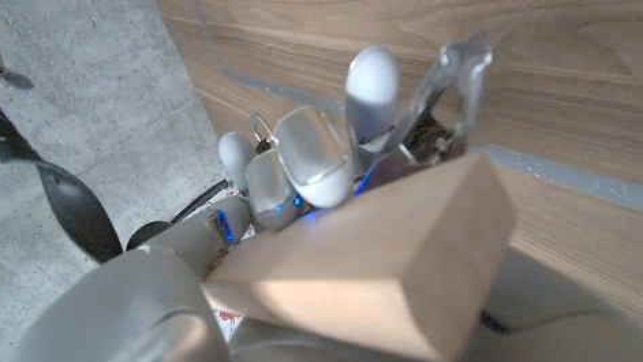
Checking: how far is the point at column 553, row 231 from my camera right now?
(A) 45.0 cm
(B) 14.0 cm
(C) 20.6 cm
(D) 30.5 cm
D
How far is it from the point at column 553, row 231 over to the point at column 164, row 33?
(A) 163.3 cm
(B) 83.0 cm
B
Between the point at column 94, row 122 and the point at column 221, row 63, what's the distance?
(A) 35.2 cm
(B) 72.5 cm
A
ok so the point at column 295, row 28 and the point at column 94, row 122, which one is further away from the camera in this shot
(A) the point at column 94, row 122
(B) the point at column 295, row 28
A
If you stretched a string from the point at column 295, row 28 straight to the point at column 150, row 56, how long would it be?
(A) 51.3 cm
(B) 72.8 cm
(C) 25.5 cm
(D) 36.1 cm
A
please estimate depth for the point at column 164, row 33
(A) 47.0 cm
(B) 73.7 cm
B
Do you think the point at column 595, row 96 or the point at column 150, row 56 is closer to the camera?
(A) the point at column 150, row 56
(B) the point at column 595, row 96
B
